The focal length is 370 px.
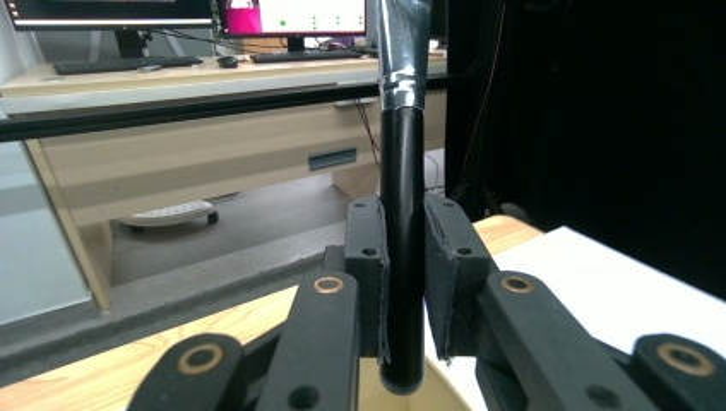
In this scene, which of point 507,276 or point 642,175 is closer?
point 507,276

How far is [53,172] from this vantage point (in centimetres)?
104.8

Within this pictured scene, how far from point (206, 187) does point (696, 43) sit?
1.425 metres

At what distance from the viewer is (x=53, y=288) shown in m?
1.142

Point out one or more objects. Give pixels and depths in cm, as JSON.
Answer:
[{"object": "silver ferrule", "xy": [403, 43], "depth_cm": 10.8}, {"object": "keyboard", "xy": [103, 65], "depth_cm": 120.4}]

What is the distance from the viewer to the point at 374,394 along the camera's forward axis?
0.718 ft

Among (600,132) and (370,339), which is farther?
(600,132)

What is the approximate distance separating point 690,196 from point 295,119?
117.9 cm

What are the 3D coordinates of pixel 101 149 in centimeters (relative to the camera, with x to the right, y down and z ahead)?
(-76.9, -16.3, 108.2)

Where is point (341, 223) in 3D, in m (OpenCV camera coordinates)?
(-0.106, 0.087, 1.781)

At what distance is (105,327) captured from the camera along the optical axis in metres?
1.195

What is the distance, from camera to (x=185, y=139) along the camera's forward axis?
118.0 centimetres

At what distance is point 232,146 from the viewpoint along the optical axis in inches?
49.63

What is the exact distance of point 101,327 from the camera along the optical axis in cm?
119.5

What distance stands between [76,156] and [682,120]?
1.632 m

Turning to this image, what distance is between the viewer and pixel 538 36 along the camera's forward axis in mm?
1199

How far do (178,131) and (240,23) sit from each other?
568mm

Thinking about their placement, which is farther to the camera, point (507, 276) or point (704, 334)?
point (704, 334)
